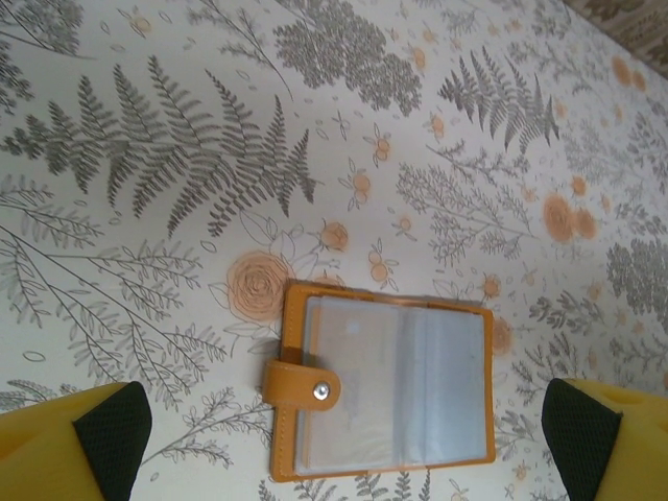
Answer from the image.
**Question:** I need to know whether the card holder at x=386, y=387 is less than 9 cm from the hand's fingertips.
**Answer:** no

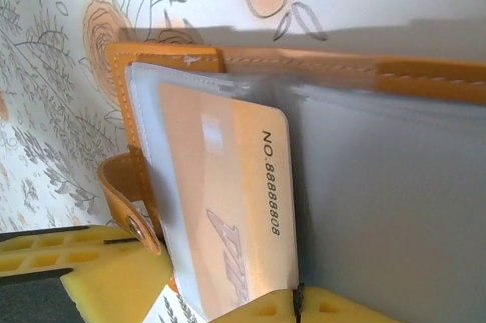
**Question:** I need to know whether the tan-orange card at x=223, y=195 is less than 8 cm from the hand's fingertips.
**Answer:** yes

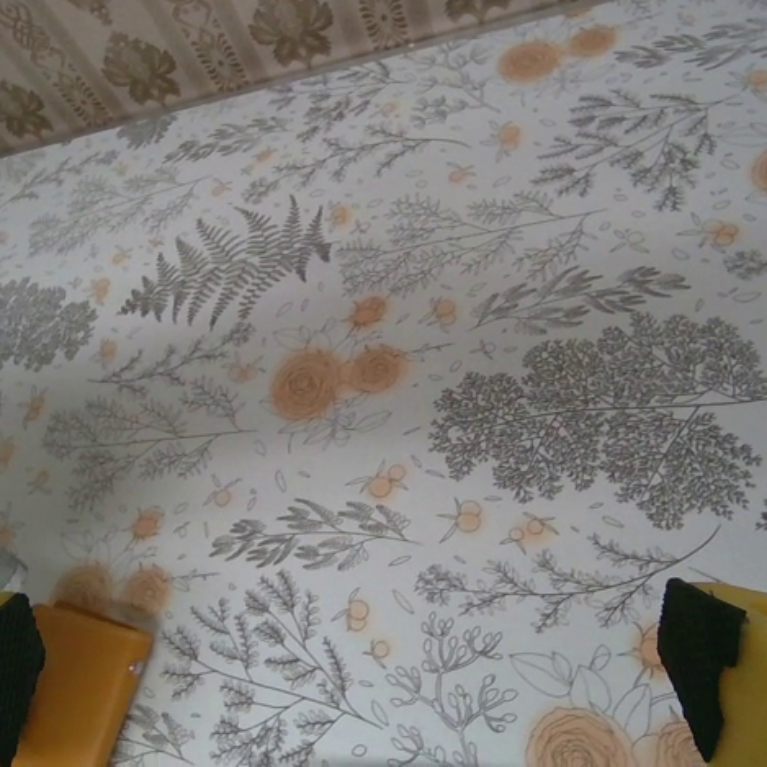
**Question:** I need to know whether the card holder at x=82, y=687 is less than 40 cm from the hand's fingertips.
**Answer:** yes

